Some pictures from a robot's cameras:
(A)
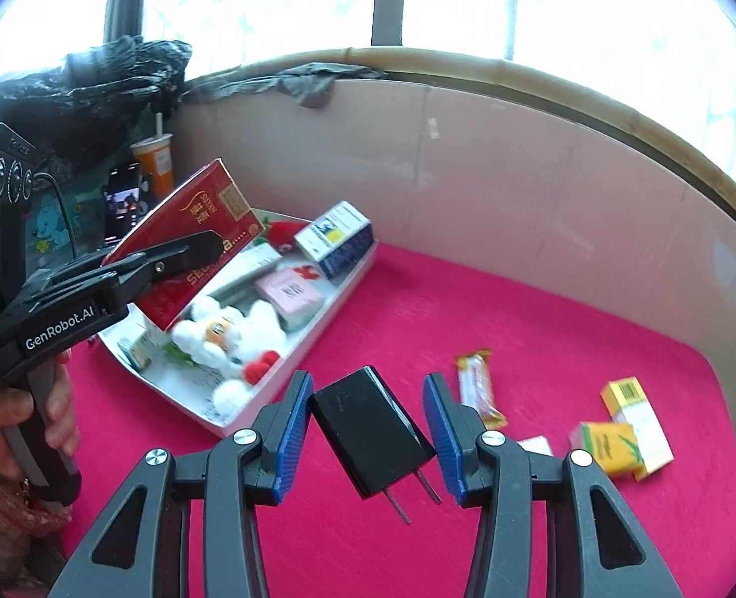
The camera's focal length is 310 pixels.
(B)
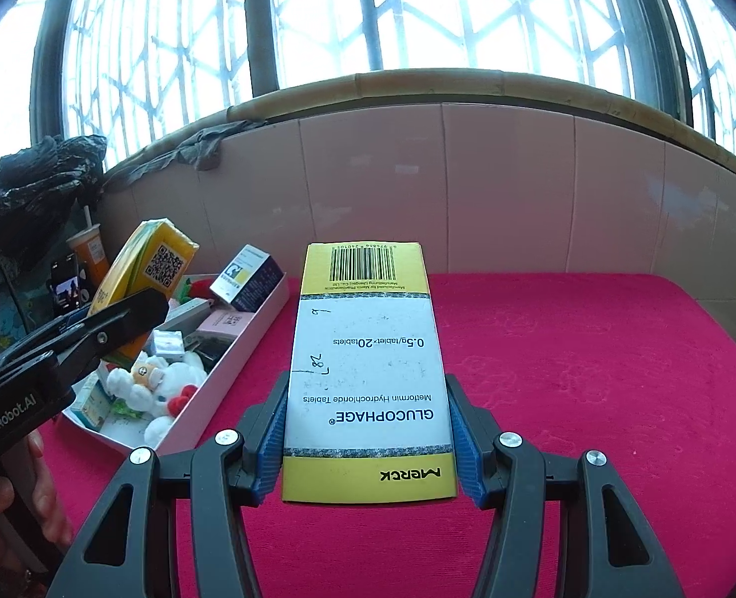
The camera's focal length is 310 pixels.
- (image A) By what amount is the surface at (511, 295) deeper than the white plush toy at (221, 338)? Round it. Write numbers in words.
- Sixteen centimetres
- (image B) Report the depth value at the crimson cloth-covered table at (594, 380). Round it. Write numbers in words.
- Twenty-three centimetres
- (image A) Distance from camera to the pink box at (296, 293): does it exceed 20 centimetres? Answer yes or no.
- Yes
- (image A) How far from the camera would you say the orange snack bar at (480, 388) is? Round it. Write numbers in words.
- Twenty-five centimetres
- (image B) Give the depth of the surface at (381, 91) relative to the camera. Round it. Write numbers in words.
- Thirty-seven centimetres
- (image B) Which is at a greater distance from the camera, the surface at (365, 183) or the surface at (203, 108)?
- The surface at (203, 108)
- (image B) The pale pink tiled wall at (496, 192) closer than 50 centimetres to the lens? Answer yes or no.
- Yes
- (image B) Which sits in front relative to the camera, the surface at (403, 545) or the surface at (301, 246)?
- The surface at (403, 545)
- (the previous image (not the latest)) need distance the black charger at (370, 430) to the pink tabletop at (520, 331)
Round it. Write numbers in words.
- Thirty centimetres
